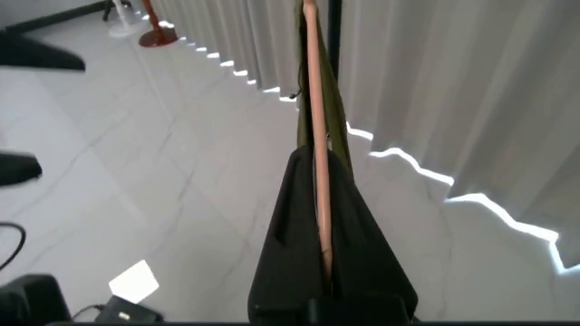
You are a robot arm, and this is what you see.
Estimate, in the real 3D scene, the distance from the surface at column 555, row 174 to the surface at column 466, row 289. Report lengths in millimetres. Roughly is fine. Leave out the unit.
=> 482
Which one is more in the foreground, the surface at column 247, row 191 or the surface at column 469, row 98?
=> surface at column 469, row 98
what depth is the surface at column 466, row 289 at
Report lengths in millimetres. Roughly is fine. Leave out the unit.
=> 1016
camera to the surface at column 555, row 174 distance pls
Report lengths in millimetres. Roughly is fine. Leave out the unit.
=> 949
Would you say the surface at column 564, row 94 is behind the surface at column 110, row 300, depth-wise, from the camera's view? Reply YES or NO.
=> NO
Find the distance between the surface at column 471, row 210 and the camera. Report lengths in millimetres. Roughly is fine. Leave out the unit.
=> 1236
